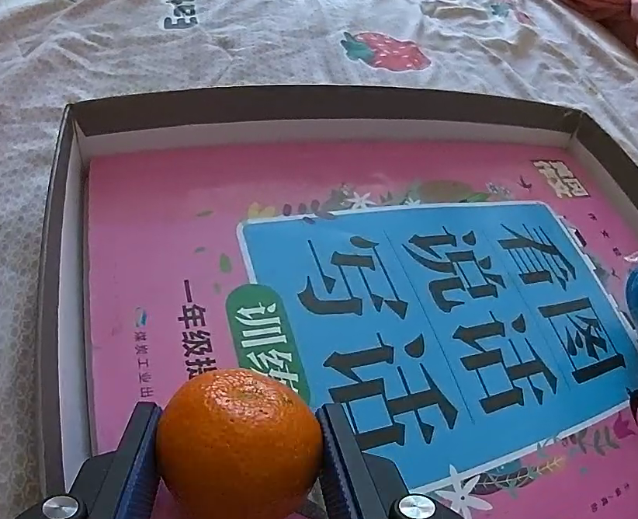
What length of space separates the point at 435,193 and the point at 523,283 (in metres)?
0.058

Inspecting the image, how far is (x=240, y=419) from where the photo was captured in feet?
0.308

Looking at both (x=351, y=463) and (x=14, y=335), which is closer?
(x=351, y=463)

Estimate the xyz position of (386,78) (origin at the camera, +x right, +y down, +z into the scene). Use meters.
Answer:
(0.046, -0.117, 0.296)

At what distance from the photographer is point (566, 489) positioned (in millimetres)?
137

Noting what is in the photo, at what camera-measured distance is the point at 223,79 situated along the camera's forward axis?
0.839ft

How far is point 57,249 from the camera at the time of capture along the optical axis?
5.17 inches

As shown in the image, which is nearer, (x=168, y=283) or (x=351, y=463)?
(x=351, y=463)

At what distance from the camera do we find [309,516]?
0.389 feet

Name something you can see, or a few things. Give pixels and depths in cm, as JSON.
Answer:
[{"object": "shallow box", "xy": [57, 256], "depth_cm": 13.0}, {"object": "pink book", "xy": [175, 273], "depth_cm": 16.2}]

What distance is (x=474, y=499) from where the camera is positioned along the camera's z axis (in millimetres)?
130

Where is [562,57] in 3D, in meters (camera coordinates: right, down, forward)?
(0.261, -0.211, 0.425)

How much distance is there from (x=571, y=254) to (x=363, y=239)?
0.114m

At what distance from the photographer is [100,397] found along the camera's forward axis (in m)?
0.127

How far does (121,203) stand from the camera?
17.7 cm

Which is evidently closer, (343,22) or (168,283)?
(168,283)

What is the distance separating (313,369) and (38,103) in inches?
7.39

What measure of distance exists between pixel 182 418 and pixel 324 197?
5.01 inches
